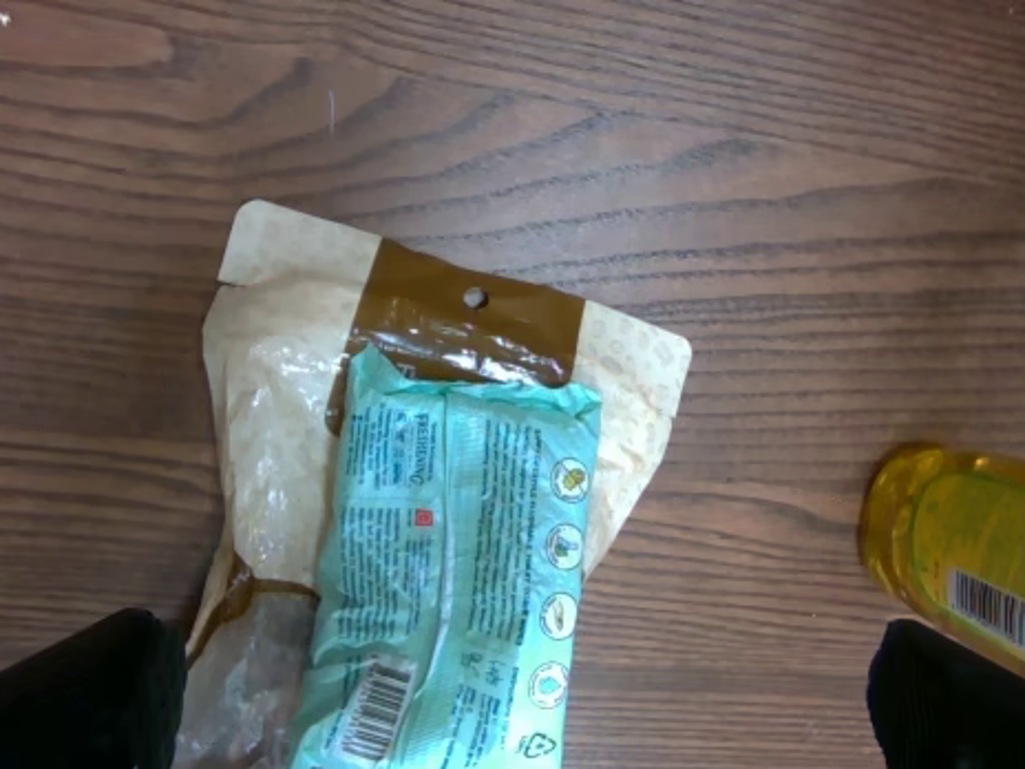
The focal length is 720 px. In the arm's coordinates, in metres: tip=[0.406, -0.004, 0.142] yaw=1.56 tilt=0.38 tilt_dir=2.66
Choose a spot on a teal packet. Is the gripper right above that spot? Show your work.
Teal packet: at (462, 476)
Spot straight below the gripper: (445, 474)
Error right in the picture ≈ 0.004 m
Error up in the picture ≈ 0.000 m
Picture right, in the arm's axes = (cos(yaw), sin(yaw)) = (cos(1.56), sin(1.56)) = (0.011, 1.000)
Picture up, in the arm's axes = (-sin(yaw), cos(yaw)) = (-1.000, 0.011)
Move = error right × picture right + error up × picture up = 0.004 × (0.011, 1.000) + 0.000 × (-1.000, 0.011) = (0.000, 0.004) m
New position = tip + move = (0.406, -0.004) + (0.000, 0.004) = (0.406, 0.000) m
Distance to move = √(0.000² + 0.004²) = 0.004 m
Lined up (within 0.02 m)? 0.004 < 0.02, so yes
